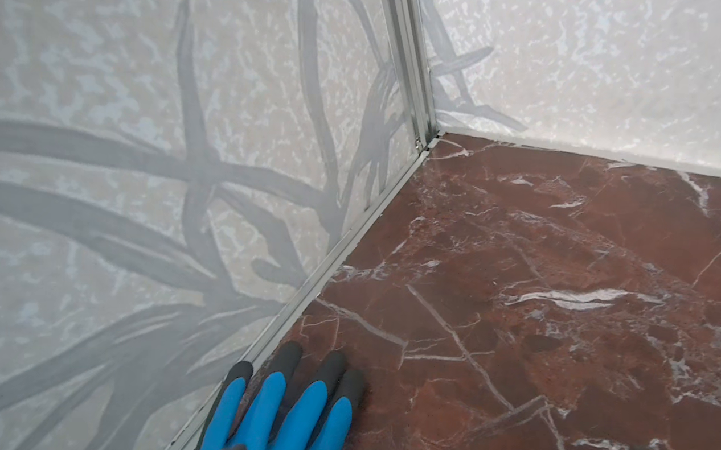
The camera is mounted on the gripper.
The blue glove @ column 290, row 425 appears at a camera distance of 27 cm.
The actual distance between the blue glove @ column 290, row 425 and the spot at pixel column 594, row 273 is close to 27 cm.
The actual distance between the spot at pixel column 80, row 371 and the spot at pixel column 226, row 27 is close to 26 cm.
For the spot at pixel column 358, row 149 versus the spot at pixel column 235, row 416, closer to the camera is the spot at pixel column 235, row 416.
